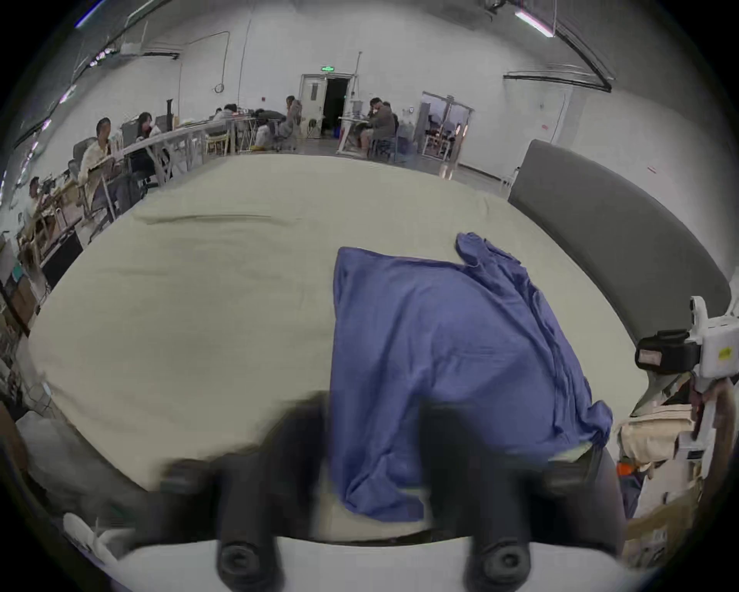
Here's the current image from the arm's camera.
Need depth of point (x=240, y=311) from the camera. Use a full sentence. In this image, the depth of point (x=240, y=311) is roughly 27.6 cm.
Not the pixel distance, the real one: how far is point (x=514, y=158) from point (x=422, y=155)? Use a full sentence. A string stretched from point (x=514, y=158) to point (x=422, y=155) would measure 356.2 cm.
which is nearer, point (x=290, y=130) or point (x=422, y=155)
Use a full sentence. Point (x=290, y=130) and point (x=422, y=155) differ in depth, and the closer of them is point (x=290, y=130).
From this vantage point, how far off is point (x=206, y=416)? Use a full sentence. The estimated depth of point (x=206, y=416) from the camera is 17.3 cm.
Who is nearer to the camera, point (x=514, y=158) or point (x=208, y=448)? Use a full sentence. Between point (x=208, y=448) and point (x=514, y=158), the nearer to the camera turns out to be point (x=208, y=448).
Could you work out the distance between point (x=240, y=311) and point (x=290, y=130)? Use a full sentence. Point (x=290, y=130) lies at a distance from point (x=240, y=311) of about 478.3 cm.
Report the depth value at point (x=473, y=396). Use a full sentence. The distance from the camera to point (x=473, y=396) is 24.2 cm.
